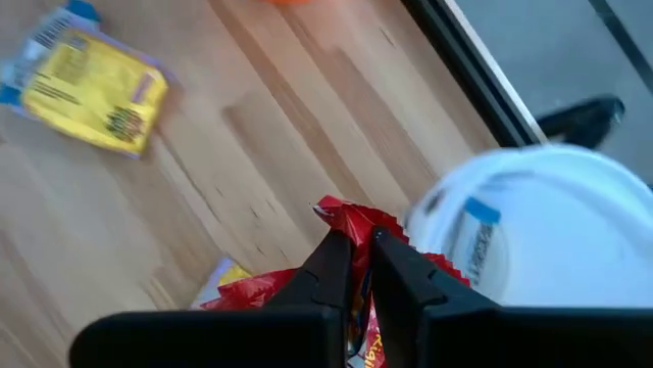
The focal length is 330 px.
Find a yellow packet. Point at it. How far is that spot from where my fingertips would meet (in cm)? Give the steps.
Where the fingertips would meet: at (365, 240), depth ~ 10.9 cm
Yellow packet: at (96, 90), depth ~ 22.5 cm
Forward = object depth - fingertip depth = 22.5 - 10.9 = 11.6 cm
Right of the fingertips ~ -17.3 cm
Down from the fingertips ~ -8.2 cm
Straight-line distance = sqrt(forward**2 + right**2 + down**2) = sqrt(11.6**2 + (-17.3)**2 + (-8.2)**2) = 22.4 cm
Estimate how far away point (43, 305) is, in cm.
23.0
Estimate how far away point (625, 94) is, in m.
1.347
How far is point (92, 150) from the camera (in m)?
0.242
